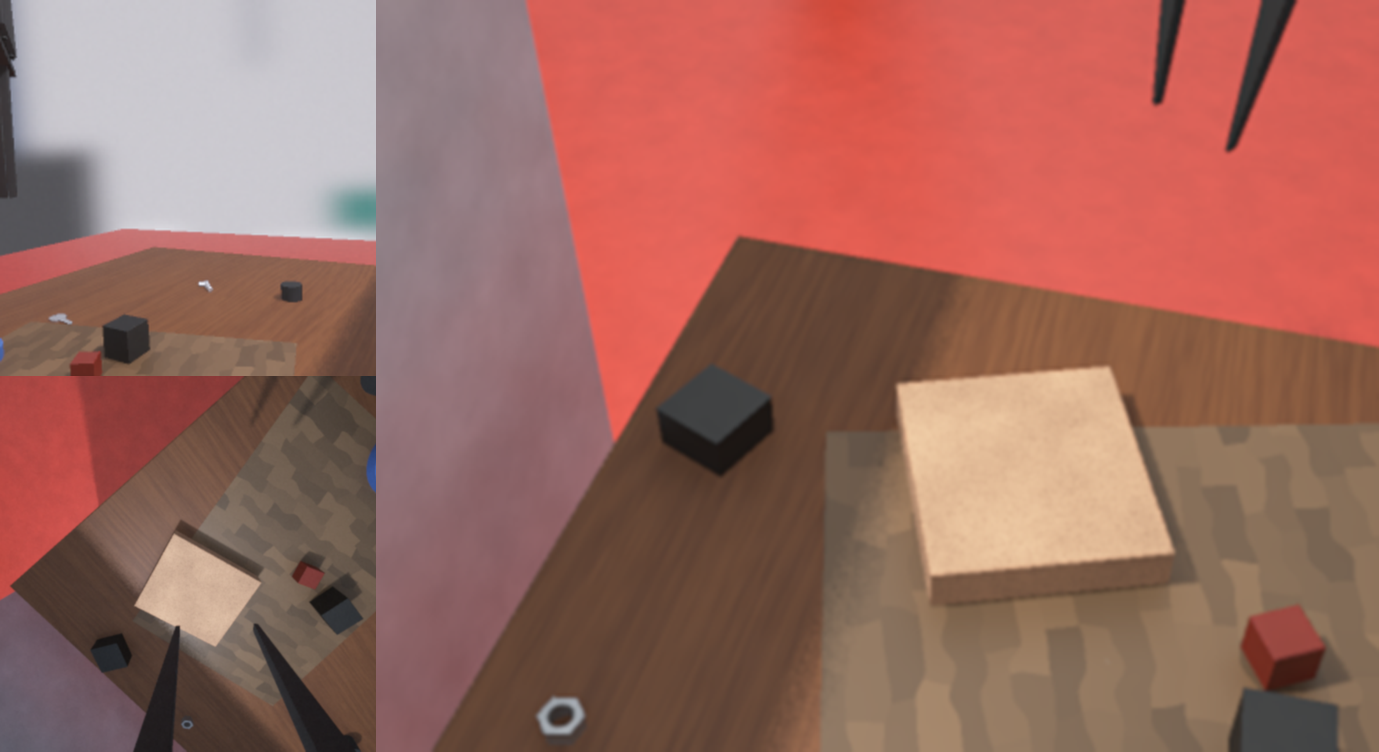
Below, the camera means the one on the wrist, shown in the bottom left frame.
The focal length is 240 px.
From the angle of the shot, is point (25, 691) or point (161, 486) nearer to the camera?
point (161, 486)

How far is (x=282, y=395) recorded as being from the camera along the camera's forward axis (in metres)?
0.289

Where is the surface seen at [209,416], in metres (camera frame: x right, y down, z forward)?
(0.027, -0.183, 0.300)

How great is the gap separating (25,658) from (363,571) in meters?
0.613

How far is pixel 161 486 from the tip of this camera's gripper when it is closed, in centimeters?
24.0

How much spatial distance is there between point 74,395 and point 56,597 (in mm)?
898

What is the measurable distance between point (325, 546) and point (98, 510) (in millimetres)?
327

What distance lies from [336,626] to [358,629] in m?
0.081

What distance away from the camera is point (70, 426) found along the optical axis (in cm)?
95.6

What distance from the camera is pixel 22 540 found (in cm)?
111.3

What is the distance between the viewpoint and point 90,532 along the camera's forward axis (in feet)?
1.160

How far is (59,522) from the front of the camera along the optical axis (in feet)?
3.540

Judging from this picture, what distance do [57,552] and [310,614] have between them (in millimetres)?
399

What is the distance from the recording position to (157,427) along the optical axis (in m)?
0.943

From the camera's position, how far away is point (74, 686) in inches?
20.74

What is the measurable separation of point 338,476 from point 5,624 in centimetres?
62.9

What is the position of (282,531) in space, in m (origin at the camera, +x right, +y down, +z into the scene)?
(0.133, -0.046, 0.339)

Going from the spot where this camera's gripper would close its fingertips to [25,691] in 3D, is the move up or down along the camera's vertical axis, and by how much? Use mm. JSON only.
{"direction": "down", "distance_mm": 192}

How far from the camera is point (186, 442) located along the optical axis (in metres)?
0.311

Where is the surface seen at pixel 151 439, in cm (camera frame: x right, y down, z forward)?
(-14.3, -49.1, 95.7)

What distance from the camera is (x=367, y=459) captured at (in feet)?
1.003
